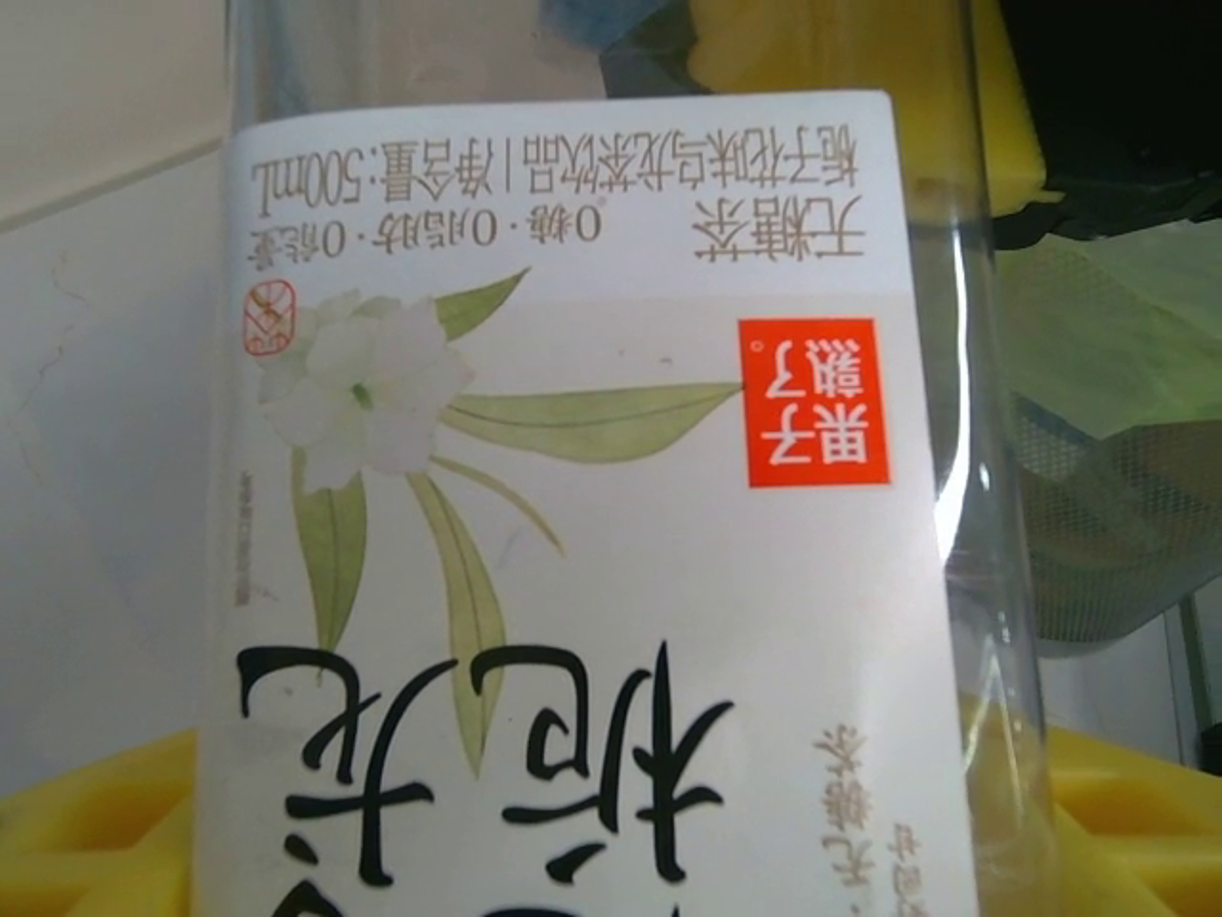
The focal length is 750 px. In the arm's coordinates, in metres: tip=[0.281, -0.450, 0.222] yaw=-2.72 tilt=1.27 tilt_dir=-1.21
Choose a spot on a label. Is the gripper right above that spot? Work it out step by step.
Label: at (575, 478)
Where the gripper would land: (624, 736)
Error right in the image ≈ -0.013 m
Error up in the image ≈ -0.007 m (as if seen from straight overhead; perspective puts the point's pixel above the landing spot)
Image right, in the arm's axes = (cos(yaw), sin(yaw)) = (cos(-2.72), sin(-2.72)) = (-0.912, -0.409)
Image up, in the arm's axes = (-sin(yaw), cos(yaw)) = (0.409, -0.912)
Move = error right × image right + error up × image up = -0.013 × (-0.912, -0.409) + (-0.007) × (0.409, -0.912) = (0.009, 0.012) m
New position = tip + move = (0.281, -0.450) + (0.009, 0.012) = (0.290, -0.438) m
Length of the move = √(0.009² + 0.012²) = 0.015 m
Lined up (within 0.02 m)? 0.015 < 0.02, so yes
